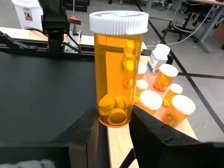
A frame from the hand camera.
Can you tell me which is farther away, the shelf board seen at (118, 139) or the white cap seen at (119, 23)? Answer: the shelf board
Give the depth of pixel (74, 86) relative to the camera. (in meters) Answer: 0.440 m
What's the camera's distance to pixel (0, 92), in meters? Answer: 0.373 m
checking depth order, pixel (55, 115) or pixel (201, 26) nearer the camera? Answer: pixel (55, 115)
